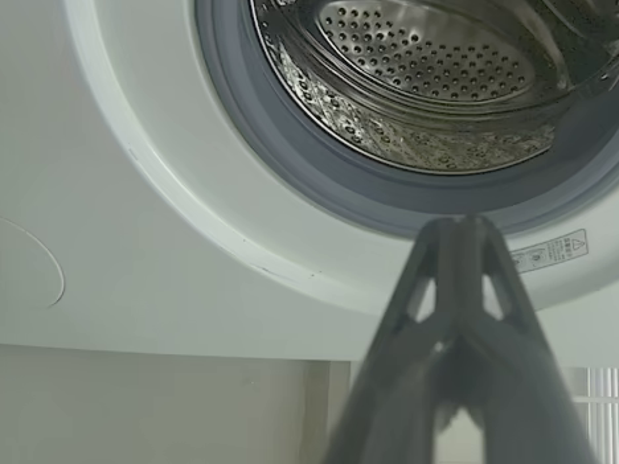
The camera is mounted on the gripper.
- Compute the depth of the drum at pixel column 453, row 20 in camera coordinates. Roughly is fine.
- 0.80m, roughly.
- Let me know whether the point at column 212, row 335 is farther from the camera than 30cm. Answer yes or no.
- Yes.
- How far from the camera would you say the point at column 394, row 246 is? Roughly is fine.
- Somewhere near 0.56m.
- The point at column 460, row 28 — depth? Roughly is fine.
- Close to 0.81m.
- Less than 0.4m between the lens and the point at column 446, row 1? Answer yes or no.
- No.
